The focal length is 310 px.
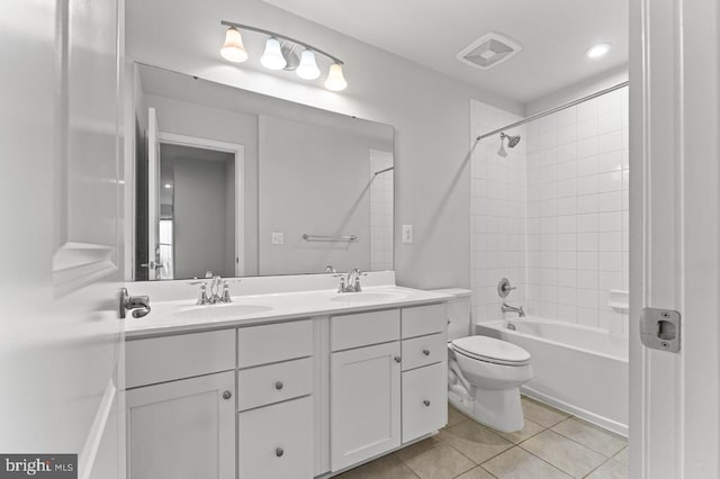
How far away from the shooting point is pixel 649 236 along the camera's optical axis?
1.77ft

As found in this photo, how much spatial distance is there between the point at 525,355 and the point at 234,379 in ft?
5.48

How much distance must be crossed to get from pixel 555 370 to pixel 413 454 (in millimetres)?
1238

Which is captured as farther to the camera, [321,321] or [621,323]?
[621,323]

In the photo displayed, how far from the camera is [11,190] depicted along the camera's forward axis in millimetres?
229

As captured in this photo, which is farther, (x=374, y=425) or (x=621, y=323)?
(x=621, y=323)

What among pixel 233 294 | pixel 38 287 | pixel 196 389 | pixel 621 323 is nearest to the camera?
pixel 38 287

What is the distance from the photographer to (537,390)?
7.62 ft

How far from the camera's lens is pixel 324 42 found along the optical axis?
1.98 meters

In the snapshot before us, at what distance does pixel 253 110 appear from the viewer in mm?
1755

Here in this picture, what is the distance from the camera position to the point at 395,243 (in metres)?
2.25

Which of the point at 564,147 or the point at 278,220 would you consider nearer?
the point at 278,220

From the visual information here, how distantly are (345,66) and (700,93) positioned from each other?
1922 mm

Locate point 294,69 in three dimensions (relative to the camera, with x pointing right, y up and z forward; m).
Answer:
(-0.39, 1.00, 1.84)

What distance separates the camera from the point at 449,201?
2541mm

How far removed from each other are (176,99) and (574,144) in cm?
301

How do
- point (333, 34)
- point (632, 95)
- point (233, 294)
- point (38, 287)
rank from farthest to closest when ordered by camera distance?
point (333, 34) > point (233, 294) > point (632, 95) > point (38, 287)

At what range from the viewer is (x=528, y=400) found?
2305mm

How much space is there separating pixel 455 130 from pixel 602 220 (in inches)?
54.9

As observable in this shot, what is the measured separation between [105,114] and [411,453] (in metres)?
1.93

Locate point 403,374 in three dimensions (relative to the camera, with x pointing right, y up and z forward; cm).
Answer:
(22, -69, 160)

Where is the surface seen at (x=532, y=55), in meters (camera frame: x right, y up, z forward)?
(1.27, 1.35, 2.31)

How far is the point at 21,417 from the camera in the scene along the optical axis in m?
0.23
